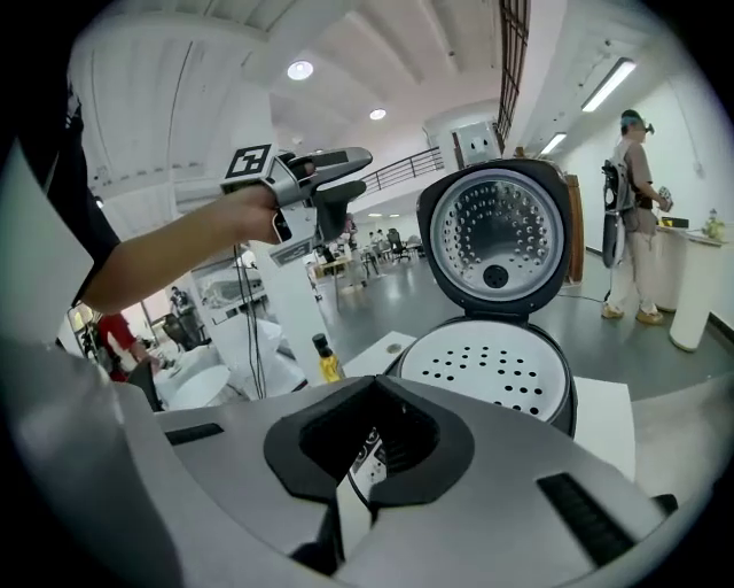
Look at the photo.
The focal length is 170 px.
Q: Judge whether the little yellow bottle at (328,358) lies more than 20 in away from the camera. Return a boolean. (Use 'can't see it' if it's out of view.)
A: false
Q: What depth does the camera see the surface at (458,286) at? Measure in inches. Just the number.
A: 13.2
